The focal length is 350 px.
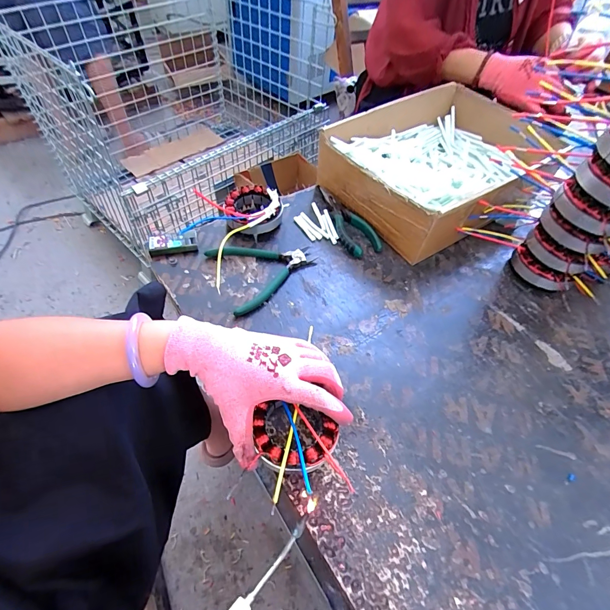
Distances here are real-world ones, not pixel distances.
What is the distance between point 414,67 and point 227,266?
2.153 ft

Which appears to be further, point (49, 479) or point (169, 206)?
point (169, 206)

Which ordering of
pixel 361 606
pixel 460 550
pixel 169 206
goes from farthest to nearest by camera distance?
pixel 169 206, pixel 460 550, pixel 361 606

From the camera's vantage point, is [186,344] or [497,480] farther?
[497,480]

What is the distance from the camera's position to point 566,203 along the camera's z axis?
43.5 cm

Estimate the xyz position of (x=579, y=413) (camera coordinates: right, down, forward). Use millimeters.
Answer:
(301, 122, 388)

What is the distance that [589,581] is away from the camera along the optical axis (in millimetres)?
288

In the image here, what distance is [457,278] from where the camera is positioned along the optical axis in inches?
20.01

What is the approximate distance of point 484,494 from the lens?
325 mm

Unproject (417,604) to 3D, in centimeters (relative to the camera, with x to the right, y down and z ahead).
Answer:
(9.1, 24.3, 26.5)

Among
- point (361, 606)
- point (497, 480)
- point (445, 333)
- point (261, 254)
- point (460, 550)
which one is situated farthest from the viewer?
point (261, 254)

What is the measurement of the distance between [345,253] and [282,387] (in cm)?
27.7

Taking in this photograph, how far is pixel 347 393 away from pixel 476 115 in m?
0.597

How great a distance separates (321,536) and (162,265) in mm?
389

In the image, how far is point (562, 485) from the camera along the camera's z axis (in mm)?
337

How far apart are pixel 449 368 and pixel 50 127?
4.710 feet

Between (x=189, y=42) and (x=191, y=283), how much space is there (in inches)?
52.12

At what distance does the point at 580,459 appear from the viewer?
1.167ft

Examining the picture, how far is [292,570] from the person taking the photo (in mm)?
697

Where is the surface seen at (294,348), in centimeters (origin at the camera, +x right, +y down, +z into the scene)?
(-1.2, 4.4, 33.5)

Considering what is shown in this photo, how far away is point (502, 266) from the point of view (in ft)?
1.750

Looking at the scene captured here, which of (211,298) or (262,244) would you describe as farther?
(262,244)

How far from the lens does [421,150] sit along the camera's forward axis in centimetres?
63.4
